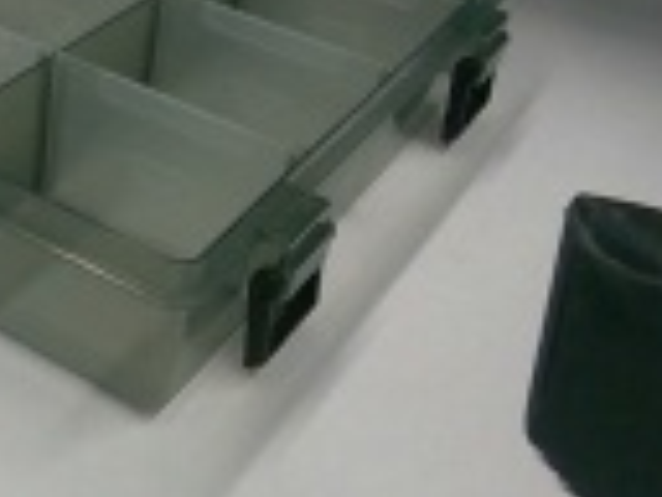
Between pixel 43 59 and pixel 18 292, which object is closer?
pixel 18 292

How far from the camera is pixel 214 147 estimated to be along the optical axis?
9.71 inches

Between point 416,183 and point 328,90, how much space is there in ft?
0.160

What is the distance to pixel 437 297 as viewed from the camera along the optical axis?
28.3 centimetres

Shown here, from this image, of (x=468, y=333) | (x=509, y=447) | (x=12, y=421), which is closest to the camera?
(x=12, y=421)

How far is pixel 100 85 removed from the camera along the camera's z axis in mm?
251

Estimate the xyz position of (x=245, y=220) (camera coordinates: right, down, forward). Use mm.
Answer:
(-17, -5, 218)

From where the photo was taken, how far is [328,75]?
284 mm

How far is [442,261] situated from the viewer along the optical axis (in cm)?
29.6

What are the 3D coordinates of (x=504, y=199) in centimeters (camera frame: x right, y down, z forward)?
(4.4, -1.3, 32.5)

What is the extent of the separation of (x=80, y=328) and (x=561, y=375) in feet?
0.454

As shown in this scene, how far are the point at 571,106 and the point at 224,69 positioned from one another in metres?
0.130

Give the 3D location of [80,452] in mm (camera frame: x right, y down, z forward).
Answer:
(-49, 40, 216)

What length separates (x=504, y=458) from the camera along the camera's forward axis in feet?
0.800

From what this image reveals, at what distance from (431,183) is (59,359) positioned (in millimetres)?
130

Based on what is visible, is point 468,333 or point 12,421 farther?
point 468,333

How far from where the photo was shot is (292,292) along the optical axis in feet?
0.788

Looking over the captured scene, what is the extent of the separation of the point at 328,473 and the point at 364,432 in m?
0.016

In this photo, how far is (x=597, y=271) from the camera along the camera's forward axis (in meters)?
0.101

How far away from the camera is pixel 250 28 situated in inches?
11.26

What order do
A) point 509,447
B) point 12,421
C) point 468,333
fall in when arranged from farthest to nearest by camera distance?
point 468,333
point 509,447
point 12,421

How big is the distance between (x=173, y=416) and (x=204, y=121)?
6.4cm
